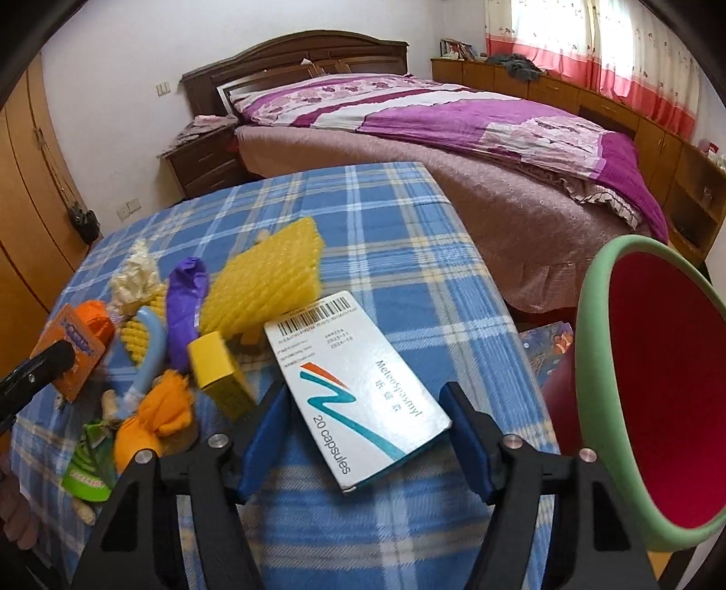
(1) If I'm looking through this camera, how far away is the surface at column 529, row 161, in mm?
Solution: about 447 mm
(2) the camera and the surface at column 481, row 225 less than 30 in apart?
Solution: yes
